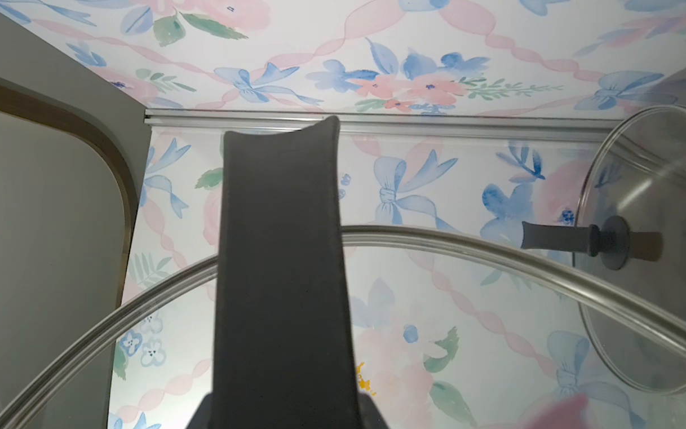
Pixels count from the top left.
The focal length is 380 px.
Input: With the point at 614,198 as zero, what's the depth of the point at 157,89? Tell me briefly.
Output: Something like 4.9 in.
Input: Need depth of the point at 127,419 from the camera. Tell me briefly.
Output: Looks like 30.4 in.
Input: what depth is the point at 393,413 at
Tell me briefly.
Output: Approximately 28.8 in.
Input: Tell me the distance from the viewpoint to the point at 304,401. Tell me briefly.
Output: Somewhere near 3.2 in.
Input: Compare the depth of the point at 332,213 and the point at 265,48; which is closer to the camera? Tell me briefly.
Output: The point at 332,213 is closest.
